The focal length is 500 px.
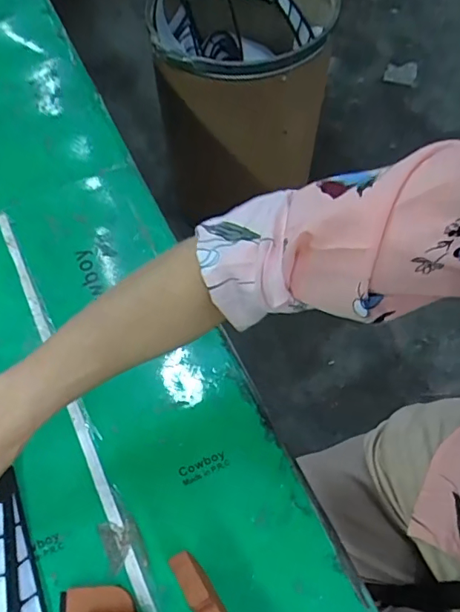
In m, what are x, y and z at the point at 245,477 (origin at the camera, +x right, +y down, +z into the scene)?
(0.013, 0.145, 0.407)

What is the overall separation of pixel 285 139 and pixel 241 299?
3.078 ft

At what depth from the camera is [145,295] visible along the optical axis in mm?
321

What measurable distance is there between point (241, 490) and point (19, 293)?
295 millimetres

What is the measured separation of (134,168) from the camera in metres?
0.596

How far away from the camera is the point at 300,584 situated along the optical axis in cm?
36.5

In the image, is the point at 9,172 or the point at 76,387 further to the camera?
the point at 9,172

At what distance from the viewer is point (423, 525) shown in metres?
0.482

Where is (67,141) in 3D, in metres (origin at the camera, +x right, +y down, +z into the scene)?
(-0.192, -0.191, 0.613)

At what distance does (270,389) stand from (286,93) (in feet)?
2.034

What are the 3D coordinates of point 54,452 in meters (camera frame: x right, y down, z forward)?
(-0.153, 0.127, 0.416)

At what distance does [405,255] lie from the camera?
25.4 cm

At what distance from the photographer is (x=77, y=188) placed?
580mm

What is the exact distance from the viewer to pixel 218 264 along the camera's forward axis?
1.008 feet

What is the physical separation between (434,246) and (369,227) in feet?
0.104

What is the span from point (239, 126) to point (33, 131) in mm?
559

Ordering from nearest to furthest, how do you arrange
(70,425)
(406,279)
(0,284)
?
(406,279)
(70,425)
(0,284)

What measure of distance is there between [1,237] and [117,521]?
33.1 centimetres

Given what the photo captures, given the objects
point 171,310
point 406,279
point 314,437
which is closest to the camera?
point 406,279

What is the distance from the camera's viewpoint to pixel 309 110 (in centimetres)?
113.7

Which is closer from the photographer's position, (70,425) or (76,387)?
(76,387)

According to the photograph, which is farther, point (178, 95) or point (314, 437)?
point (314, 437)

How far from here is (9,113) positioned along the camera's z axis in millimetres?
646
